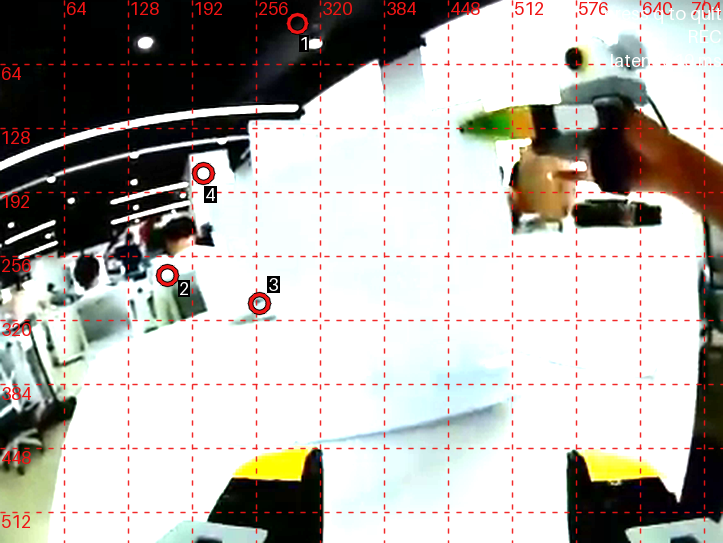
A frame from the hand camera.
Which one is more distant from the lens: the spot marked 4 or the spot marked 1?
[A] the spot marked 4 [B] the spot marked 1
A
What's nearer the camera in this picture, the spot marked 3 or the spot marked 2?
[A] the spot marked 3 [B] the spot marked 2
A
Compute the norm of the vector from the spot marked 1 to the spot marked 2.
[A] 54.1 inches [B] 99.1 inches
B
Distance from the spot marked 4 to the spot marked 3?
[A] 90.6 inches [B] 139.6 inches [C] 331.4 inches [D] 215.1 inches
D
